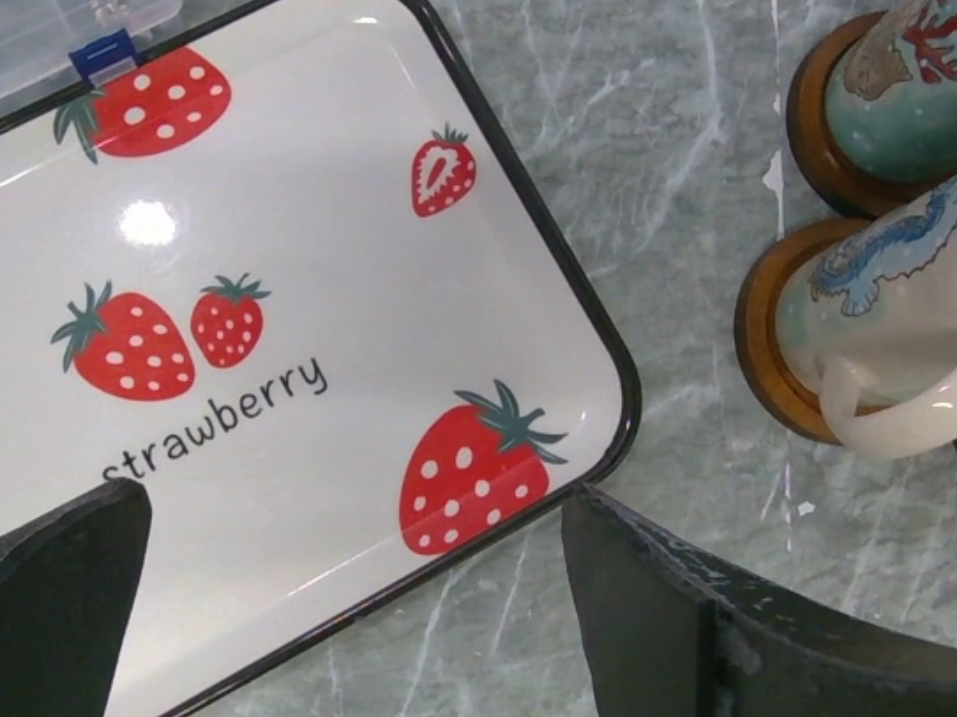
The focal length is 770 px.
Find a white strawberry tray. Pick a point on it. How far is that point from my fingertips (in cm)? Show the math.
Where the fingertips would meet: pixel (351, 493), depth ~ 14.9 cm
White strawberry tray: pixel (216, 288), depth ~ 34.8 cm
Ahead = object depth - fingertip depth = 34.8 - 14.9 = 19.9 cm
Right of the fingertips ~ -7.0 cm
Down from the fingertips ~ -7.0 cm
Straight-line distance = sqrt(ahead**2 + right**2 + down**2) = sqrt(19.9**2 + (-7.0)**2 + (-7.0)**2) = 22.2 cm
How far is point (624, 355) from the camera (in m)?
0.345
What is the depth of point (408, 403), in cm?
34.8
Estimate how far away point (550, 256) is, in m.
0.353
